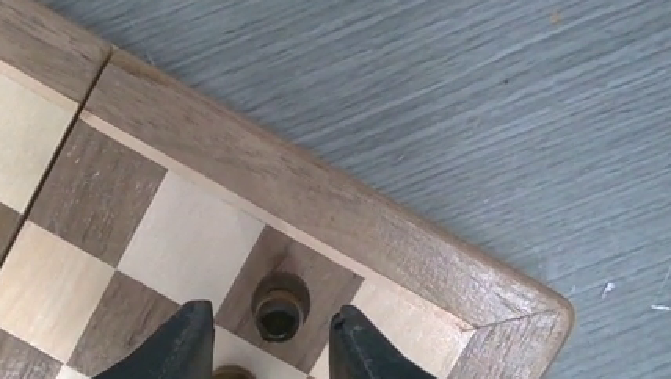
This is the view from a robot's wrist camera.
Which is the closer of the two, pixel column 466, row 55 or pixel column 65, row 185?
[A] pixel column 466, row 55
[B] pixel column 65, row 185
B
Which is the closer of the two, pixel column 613, row 235 or pixel column 239, row 149?
[A] pixel column 613, row 235
[B] pixel column 239, row 149
B
Distance of pixel column 532, row 118 from the lens?
[A] 51.2 centimetres
[B] 20.7 centimetres
[C] 32.6 centimetres
B
What depth does the camera see pixel column 557, row 133 at?
[A] 20.7 centimetres
[B] 7.5 centimetres
[C] 12.4 centimetres
A
How far is it from pixel column 206, row 68 over to pixel column 239, row 149?
[A] 3.8 centimetres
[B] 7.1 centimetres
A
Let me know whether pixel column 206, row 68 is farther from the camera than 30 centimetres.
[A] No
[B] Yes
A
